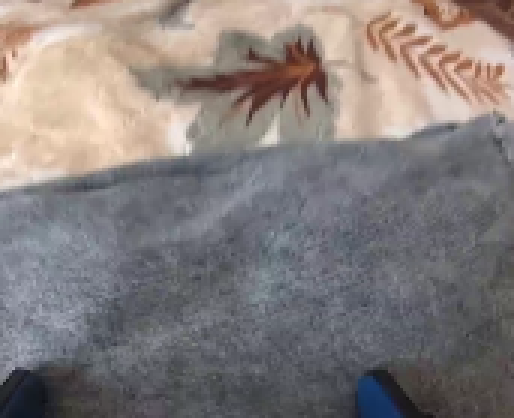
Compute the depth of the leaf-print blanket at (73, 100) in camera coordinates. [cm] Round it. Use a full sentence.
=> The leaf-print blanket at (73, 100) is at a depth of 18 cm.
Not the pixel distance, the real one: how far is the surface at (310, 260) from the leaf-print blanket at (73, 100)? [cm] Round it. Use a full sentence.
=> The straight-line distance between the surface at (310, 260) and the leaf-print blanket at (73, 100) is 15 cm.
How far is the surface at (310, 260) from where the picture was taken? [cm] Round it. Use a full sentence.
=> In this image, the depth of the surface at (310, 260) is roughly 12 cm.
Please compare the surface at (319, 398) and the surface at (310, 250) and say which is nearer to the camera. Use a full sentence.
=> When the surface at (319, 398) and the surface at (310, 250) are compared by distance to the camera, the closer is the surface at (319, 398).
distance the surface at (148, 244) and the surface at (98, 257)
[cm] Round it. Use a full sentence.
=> The 3D distance between the surface at (148, 244) and the surface at (98, 257) comes to 2 cm.
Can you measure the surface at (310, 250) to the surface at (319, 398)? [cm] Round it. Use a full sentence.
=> The surface at (319, 398) lies at a distance from the surface at (310, 250) of about 5 cm.
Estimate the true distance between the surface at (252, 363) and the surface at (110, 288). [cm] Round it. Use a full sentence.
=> The vector from the surface at (252, 363) to the surface at (110, 288) has a length of 5 cm.
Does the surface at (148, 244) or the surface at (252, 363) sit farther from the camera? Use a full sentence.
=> Seen from the camera, of the surface at (148, 244) and the surface at (252, 363) the further one is the surface at (148, 244).
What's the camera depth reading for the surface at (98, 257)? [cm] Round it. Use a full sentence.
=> The depth of the surface at (98, 257) is 12 cm.
